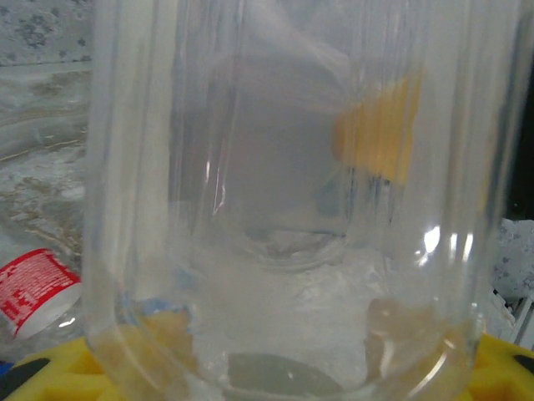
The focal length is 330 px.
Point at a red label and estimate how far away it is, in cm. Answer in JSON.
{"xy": [32, 279], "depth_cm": 26.3}
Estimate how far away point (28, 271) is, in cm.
26.5
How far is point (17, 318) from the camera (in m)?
0.253
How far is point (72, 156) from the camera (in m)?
0.399
